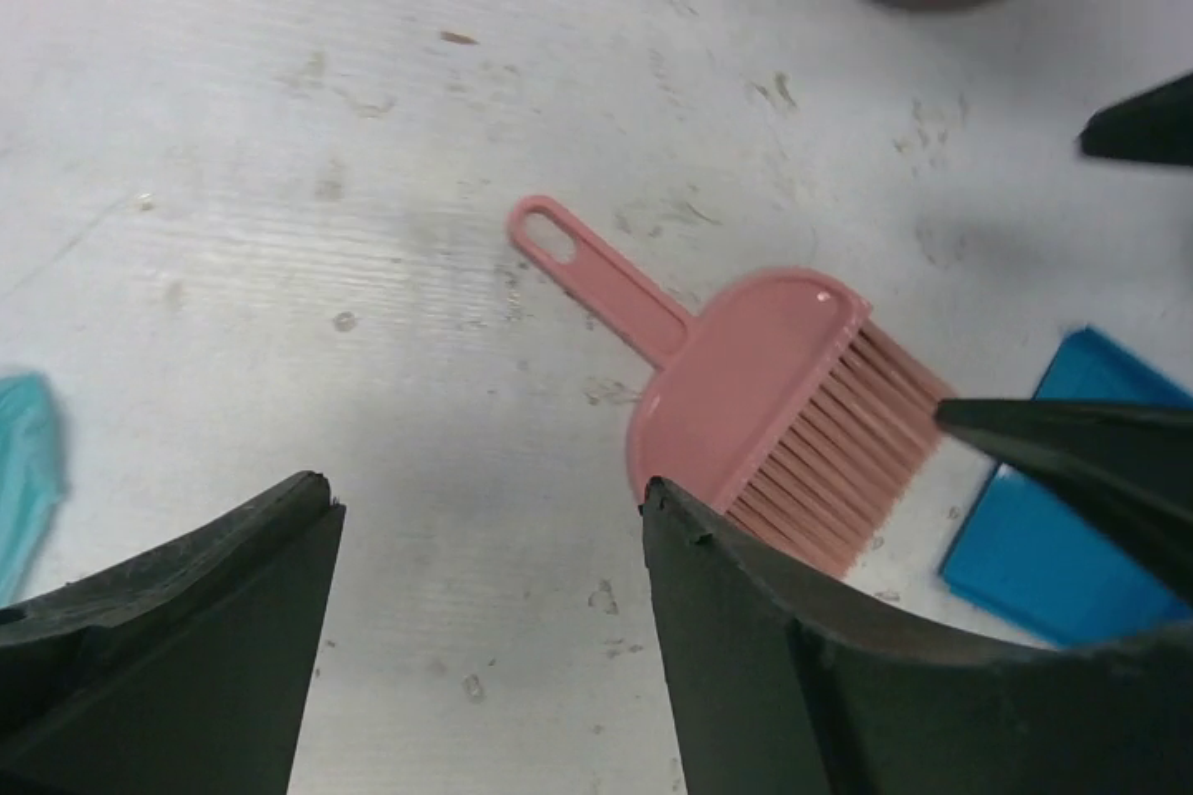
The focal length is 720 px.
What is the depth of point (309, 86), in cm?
25.0
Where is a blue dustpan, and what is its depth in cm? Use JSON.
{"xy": [1033, 567], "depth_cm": 30.4}
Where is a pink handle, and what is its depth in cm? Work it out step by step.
Pixel: (598, 277)
Opposite edges: (515, 206), (680, 347)
Size in the image = √((680 - 515)² + (347 - 206)²) = 217 px
Actual size ≈ 8.2 cm
Distance = focal length × actual size / size in the image = 720 × 8.2 / 217 = 27.2 cm
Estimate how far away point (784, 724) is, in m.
0.076
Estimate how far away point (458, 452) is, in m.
0.265
